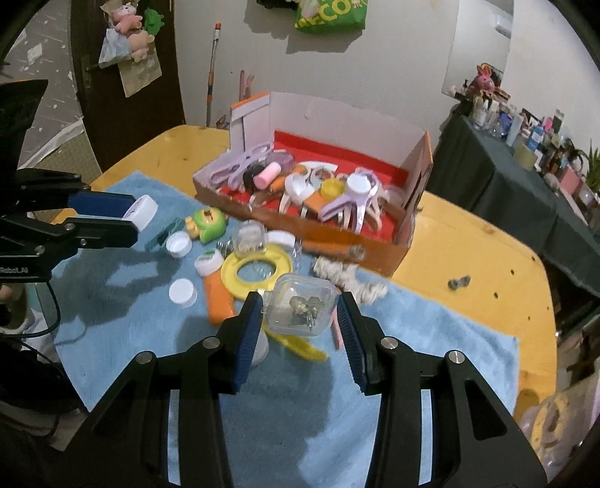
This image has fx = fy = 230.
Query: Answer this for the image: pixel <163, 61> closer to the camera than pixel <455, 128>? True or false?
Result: false
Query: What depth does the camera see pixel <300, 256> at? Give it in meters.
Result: approx. 0.255 metres
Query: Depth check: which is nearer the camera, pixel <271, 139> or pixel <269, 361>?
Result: pixel <269, 361>
